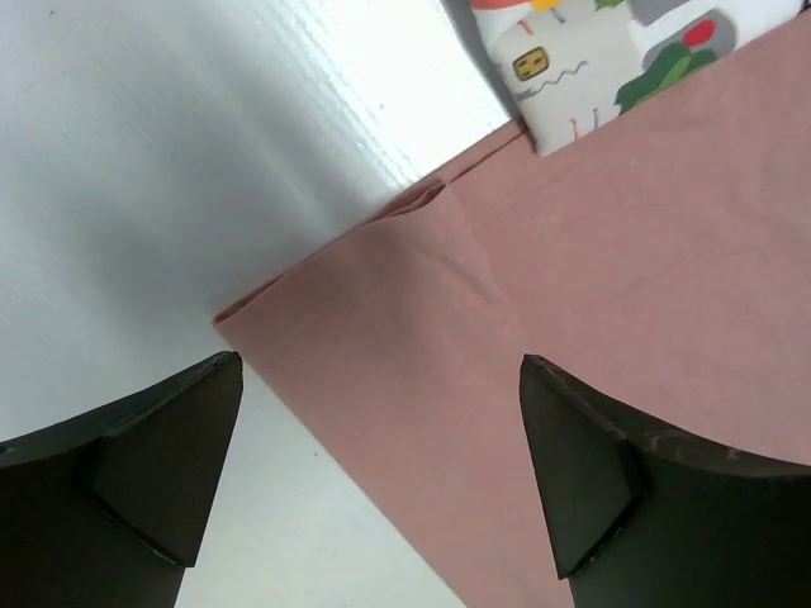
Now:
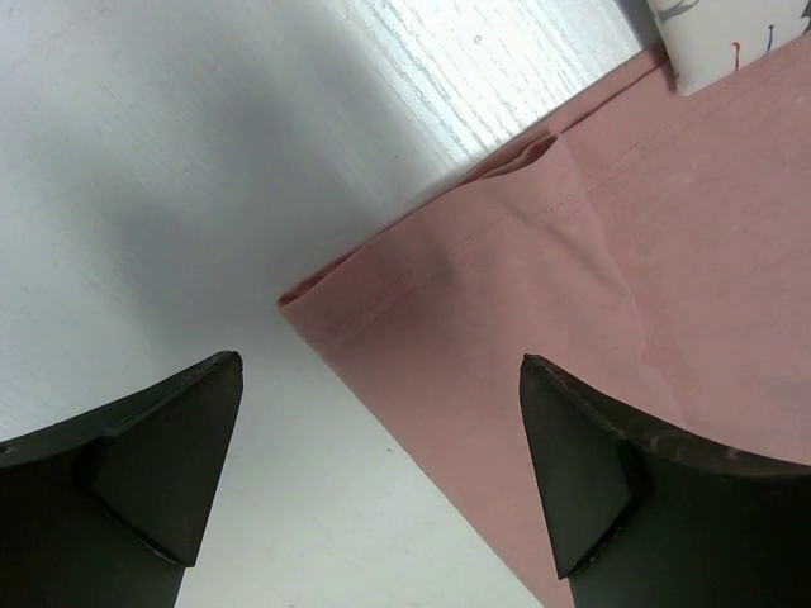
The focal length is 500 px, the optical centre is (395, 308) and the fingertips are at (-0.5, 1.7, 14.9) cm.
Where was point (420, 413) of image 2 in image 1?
[342, 420]
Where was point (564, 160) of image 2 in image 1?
[452, 203]
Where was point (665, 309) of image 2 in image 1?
[546, 325]
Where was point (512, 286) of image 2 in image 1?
[417, 306]
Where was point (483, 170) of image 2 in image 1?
[389, 210]
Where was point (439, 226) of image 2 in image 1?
[354, 255]
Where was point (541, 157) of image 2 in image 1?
[433, 201]
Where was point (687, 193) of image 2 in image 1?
[555, 231]
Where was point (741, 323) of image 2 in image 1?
[608, 337]
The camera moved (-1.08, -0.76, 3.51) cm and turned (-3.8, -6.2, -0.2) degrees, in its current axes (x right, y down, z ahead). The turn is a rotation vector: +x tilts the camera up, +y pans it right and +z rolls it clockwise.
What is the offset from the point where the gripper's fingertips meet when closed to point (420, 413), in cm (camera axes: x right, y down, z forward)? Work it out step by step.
In image 1: (342, 420)
Lens distortion: small
Without the rotation = (342, 420) rotated by (3.8, 6.2, 0.2) degrees = (396, 385)
Parallax in y = 385 - 413 = -28 px
Pixels from centre = 385 - 308 = 77 px
Depth = (focal length × move down - pixels from centre × move ahead) / parallax = (500 × (-0.76) - 77 × 3.51) / (-28) = (-380 - 270.27) / (-28) = -650.27 / (-28) = 23.2 cm
Right of the camera = (x - centre x) × depth / focal length = (420 - 395) × 23.2 / 500 = 1.2 cm
Down from the camera = (y - centre y) × depth / focal length = (413 - 308) × 23.2 / 500 = 4.9 cm
Offset = (right, down, depth) - fingertips = (1.2, 4.9, 23.2) - (-0.5, 1.7, 14.9) = (1.7, 3.2, 8.3) cm
Between the fingers? no
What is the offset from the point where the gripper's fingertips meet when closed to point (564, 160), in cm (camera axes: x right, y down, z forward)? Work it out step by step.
In image 1: (452, 203)
Lens distortion: small
Without the rotation = (452, 203) rotated by (3.8, 6.2, 0.2) degrees = (510, 166)
Parallax in x = 510 - 564 = -54 px
Pixels from centre = 510 - 395 = 115 px
Depth = (focal length × move right - pixels from centre × move ahead) / parallax = (500 × (-1.08) - 115 × 3.51) / (-54) = (-540 - 403.65) / (-54) = -943.65 / (-54) = 17.5 cm
Right of the camera = (x - centre x) × depth / focal length = (564 - 395) × 17.5 / 500 = 5.9 cm
Down from the camera = (y - centre y) × depth / focal length = (160 - 308) × 17.5 / 500 = -5.2 cm
Offset = (right, down, depth) - fingertips = (5.9, -5.2, 17.5) - (-0.5, 1.7, 14.9) = (6.4, -6.9, 2.6) cm
Between the fingers? no
